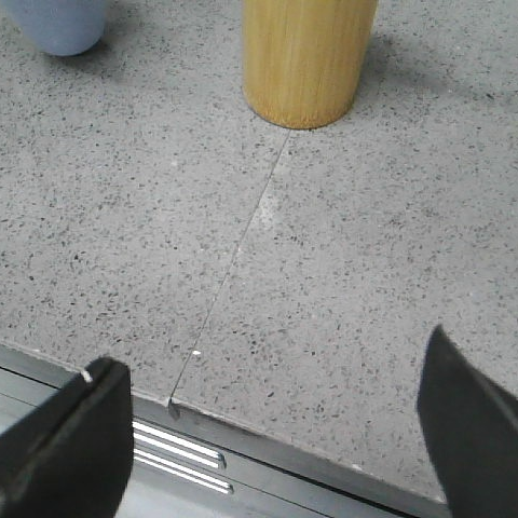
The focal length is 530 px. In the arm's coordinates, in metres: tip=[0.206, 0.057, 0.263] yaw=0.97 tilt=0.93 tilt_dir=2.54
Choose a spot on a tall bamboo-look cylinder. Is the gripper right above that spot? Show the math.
Tall bamboo-look cylinder: pixel (304, 45)
Going straight down, the gripper lands at: (275, 496)
Error right in the image ≈ 0.022 m
Error up in the image ≈ 0.223 m
Image right, in the arm's axes = (cos(yaw), sin(yaw)) = (cos(0.97), sin(0.97)) = (0.565, 0.825)
Image up, in the arm's axes = (-sin(yaw), cos(yaw)) = (-0.825, 0.565)
Move = error right · image right + error up · image up = 0.022 · (0.565, 0.825) + 0.223 · (-0.825, 0.565) = (-0.172, 0.144) m
Goal = tip + move = (0.206, 0.057) + (-0.172, 0.144) = (0.034, 0.201) m
Length of the move = √((-0.172)² + 0.144²) = 0.224 m
Lined up (within 0.02 m)? 0.224 ≥ 0.02, so no
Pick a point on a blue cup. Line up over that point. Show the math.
Blue cup: pixel (63, 27)
Going straight down, the gripper lands at: (275, 496)
Error right in the image ≈ -0.134 m
Error up in the image ≈ 0.275 m
Image right, in the arm's axes = (cos(yaw), sin(yaw)) = (cos(0.97), sin(0.97)) = (0.565, 0.825)
Image up, in the arm's axes = (-sin(yaw), cos(yaw)) = (-0.825, 0.565)
Move = error right · image right + error up · image up = -0.134 · (0.565, 0.825) + 0.275 · (-0.825, 0.565) = (-0.303, 0.045) m
Goal = tip + move = (0.206, 0.057) + (-0.303, 0.045) = (-0.097, 0.102) m
Length of the move = √((-0.303)² + 0.045²) = 0.306 m
Lined up already (within 0.02 m)? 0.306 ≥ 0.02, so no
